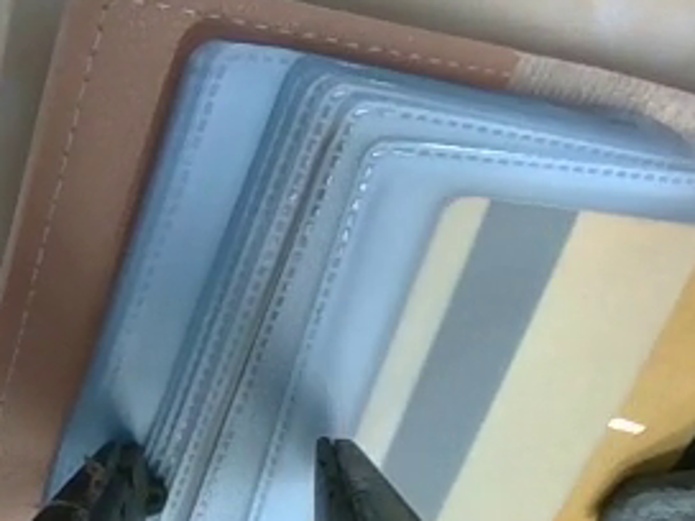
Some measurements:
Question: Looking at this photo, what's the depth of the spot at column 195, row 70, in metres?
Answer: 0.126 m

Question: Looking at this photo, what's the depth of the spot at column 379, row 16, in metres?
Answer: 0.142 m

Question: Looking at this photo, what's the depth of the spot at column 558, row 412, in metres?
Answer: 0.159 m

